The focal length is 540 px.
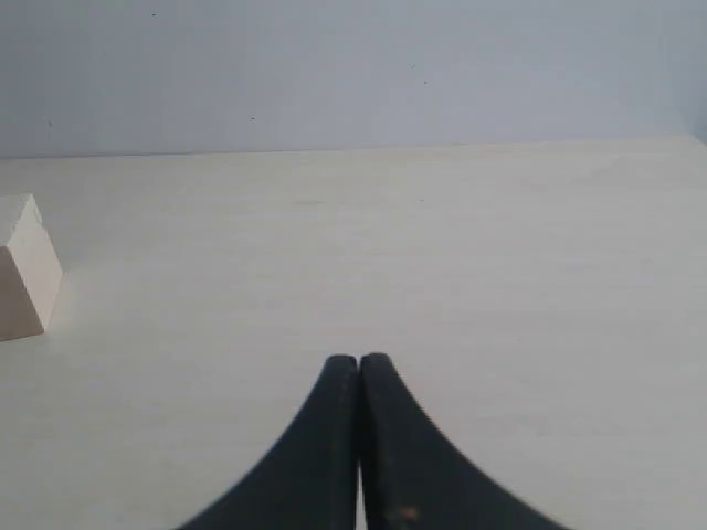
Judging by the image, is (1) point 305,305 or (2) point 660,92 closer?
(1) point 305,305

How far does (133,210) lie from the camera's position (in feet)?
1.831

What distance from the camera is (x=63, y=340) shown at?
39.7 centimetres

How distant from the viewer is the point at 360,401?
9.7cm

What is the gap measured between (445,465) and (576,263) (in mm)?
437

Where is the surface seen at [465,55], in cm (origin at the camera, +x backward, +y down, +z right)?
(-64.9, -22.3, 13.5)

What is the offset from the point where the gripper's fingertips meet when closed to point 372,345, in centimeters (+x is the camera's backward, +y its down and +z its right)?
(-26.9, 3.9, 1.4)

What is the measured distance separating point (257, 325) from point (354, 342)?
75mm

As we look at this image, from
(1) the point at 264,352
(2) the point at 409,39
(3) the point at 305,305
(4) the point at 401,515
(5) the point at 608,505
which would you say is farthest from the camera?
(2) the point at 409,39

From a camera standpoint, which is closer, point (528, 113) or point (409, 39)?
point (409, 39)

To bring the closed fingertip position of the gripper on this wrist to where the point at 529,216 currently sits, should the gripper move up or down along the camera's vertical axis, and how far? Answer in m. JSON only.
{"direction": "up", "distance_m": 0.060}

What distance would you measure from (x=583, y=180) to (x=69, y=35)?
1.977ft

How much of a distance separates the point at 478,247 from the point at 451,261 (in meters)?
0.035

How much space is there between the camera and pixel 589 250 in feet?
1.612

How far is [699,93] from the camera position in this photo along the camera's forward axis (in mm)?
685

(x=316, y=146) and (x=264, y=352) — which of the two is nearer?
(x=264, y=352)

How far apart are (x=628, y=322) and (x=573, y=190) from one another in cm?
22.0

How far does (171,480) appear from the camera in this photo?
0.990 ft

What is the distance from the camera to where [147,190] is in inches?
23.46

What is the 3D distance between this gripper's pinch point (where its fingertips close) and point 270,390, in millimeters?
248

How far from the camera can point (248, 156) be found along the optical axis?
673 millimetres

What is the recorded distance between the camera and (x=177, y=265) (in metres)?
0.474

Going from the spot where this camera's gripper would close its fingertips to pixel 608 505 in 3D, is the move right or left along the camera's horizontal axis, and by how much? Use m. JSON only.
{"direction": "right", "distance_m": 0.132}

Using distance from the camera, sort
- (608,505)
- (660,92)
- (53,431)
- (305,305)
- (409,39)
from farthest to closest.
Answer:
(660,92) > (409,39) > (305,305) > (53,431) > (608,505)

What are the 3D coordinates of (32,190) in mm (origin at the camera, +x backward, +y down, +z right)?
(-600, -58, -348)

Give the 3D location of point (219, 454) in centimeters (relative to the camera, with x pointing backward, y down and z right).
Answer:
(-31.5, 12.1, -7.6)

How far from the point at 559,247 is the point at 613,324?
0.340ft
